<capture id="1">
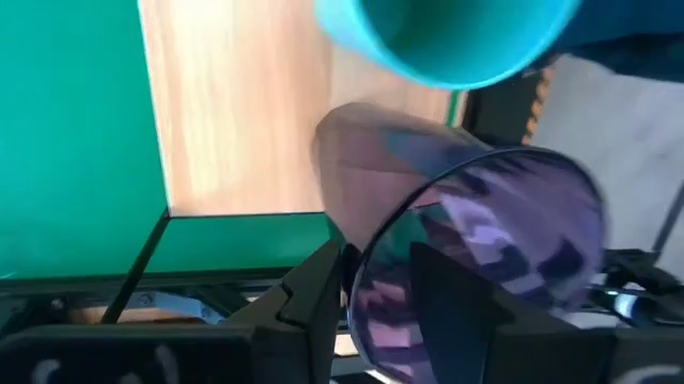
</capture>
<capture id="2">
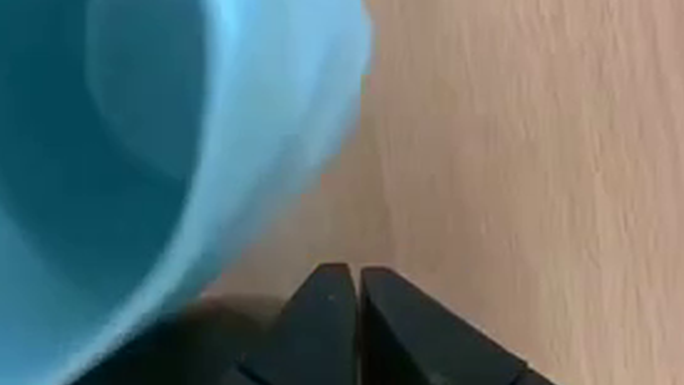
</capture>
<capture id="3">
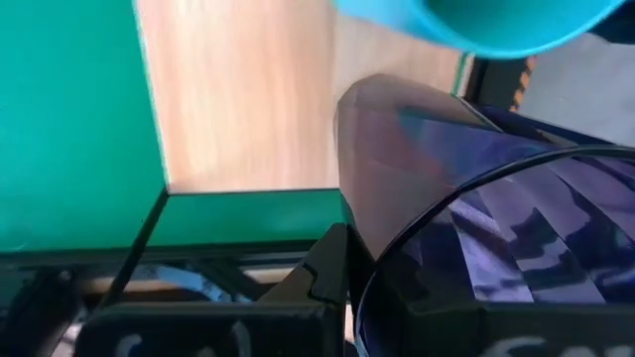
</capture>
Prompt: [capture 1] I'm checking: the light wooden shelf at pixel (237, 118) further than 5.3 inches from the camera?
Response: yep

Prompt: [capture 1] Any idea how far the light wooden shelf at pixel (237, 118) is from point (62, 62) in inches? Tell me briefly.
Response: The distance is about 4.9 inches.

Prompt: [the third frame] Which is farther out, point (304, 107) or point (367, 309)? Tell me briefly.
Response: Point (304, 107) sits farther back.

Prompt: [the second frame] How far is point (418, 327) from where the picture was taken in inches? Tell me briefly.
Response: About 3.4 inches.

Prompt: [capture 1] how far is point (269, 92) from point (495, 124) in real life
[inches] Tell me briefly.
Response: Roughly 7.1 inches.

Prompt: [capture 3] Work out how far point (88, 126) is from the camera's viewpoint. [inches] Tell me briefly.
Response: Estimated at 9.2 inches.

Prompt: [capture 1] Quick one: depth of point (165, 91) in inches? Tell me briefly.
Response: The depth is 8.1 inches.

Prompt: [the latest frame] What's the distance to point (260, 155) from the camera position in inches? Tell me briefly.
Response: It's about 8.7 inches away.

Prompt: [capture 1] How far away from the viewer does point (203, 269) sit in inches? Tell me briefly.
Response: Roughly 11.9 inches from the viewpoint.

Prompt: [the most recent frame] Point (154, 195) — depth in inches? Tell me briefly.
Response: Approximately 10.5 inches.

